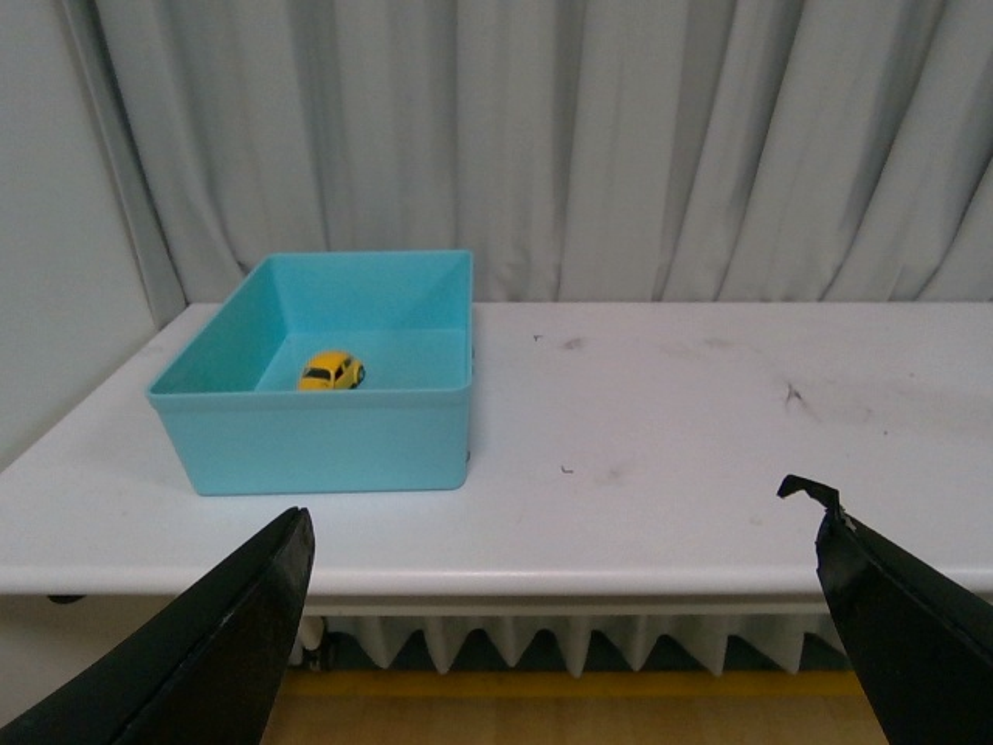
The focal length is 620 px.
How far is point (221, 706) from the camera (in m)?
0.07
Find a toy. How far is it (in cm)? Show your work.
Location: (332, 368)
Edges: (302, 371), (363, 369)
Size in pixels = √((363 - 302)² + (371 - 369)²) = 61 px
Actual size ≈ 6.1 cm
Depth = focal length × actual size / size in pixels = 620 × 6.1 / 61 = 62.0 cm
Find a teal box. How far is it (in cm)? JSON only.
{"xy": [245, 365], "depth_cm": 61.0}
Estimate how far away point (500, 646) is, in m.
0.92
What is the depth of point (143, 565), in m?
0.43
